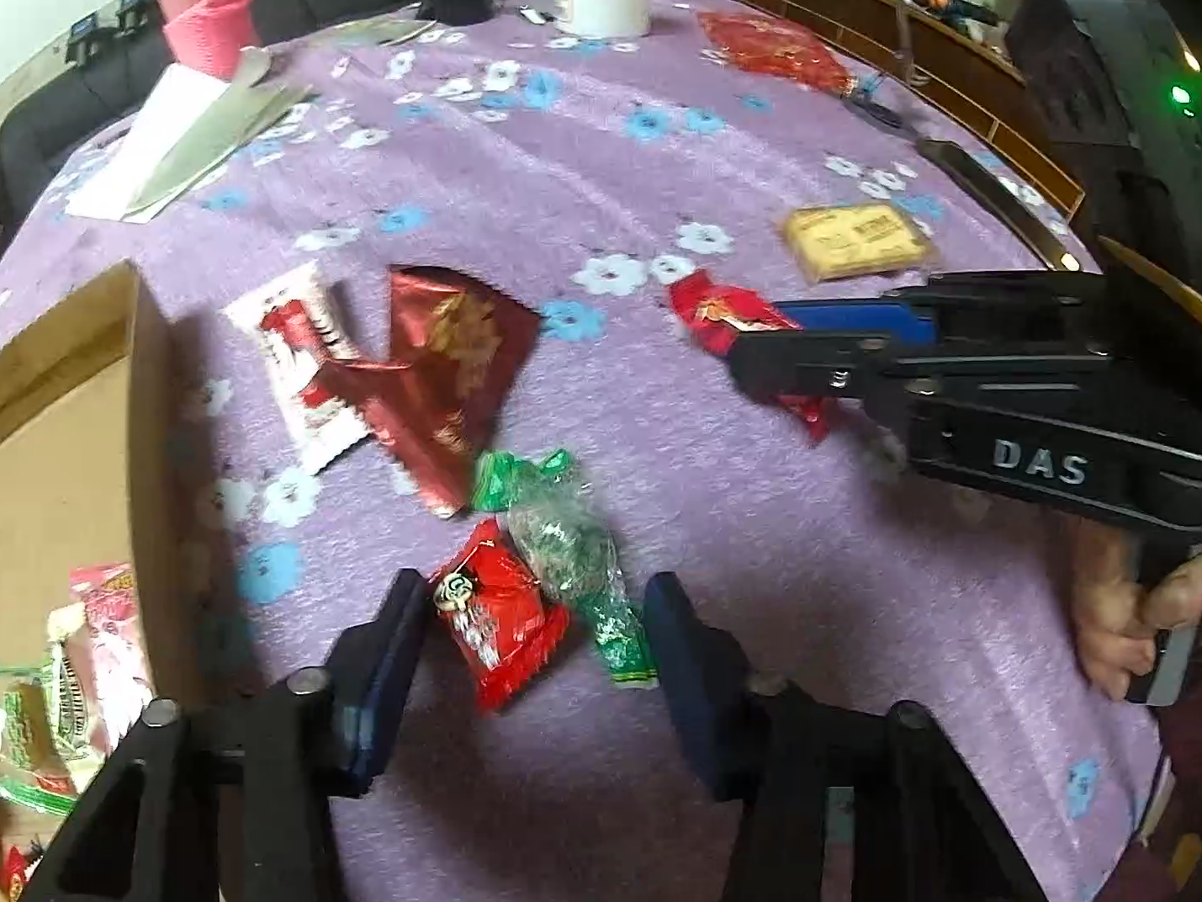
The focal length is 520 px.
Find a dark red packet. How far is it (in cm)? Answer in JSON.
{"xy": [487, 596], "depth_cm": 11.2}
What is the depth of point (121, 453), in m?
0.15
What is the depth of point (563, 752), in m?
0.11
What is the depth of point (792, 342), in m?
0.12
